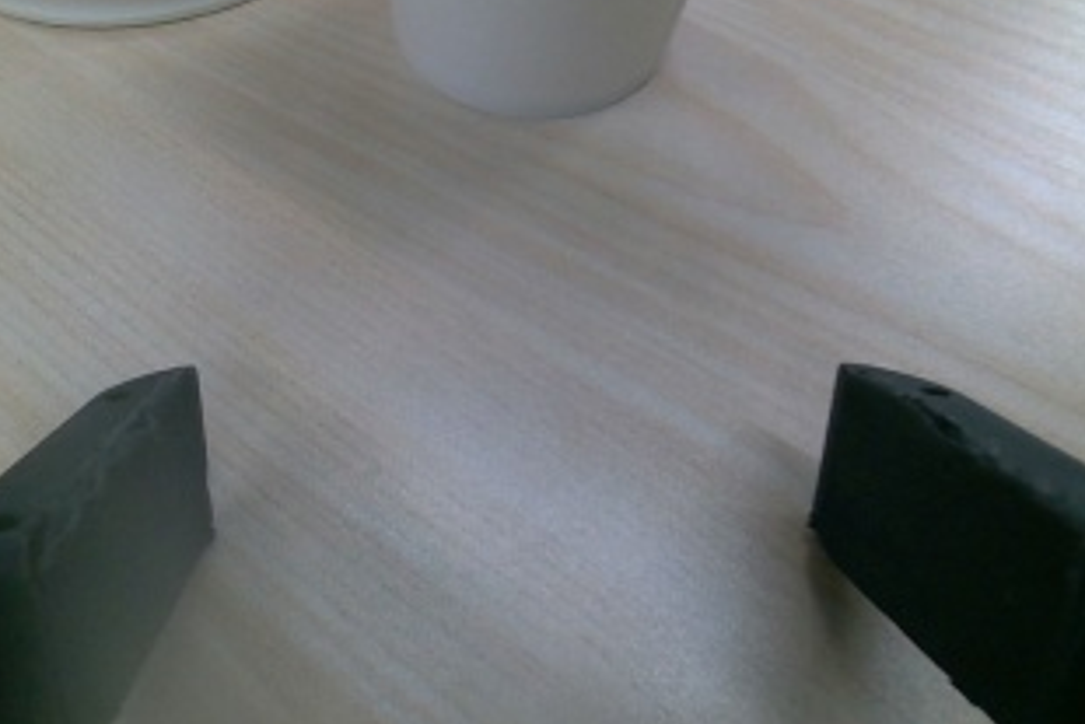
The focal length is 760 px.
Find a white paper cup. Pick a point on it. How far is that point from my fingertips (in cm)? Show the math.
Where the fingertips would meet: pixel (506, 407), depth ≈ 11.2 cm
White paper cup: pixel (533, 22), depth ≈ 12.2 cm
Ahead = object depth − fingertip depth = 12.2 − 11.2 = 1.0 cm
Right of the fingertips ≈ 0.5 cm
Down from the fingertips ≈ -6.1 cm
Distance = √(ahead² + right² + down²) = √(1.0² + 0.5² + (-6.1)²) = 6.2 cm
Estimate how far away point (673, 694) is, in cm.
9.3
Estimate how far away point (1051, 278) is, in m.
0.123
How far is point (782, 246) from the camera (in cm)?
12.5
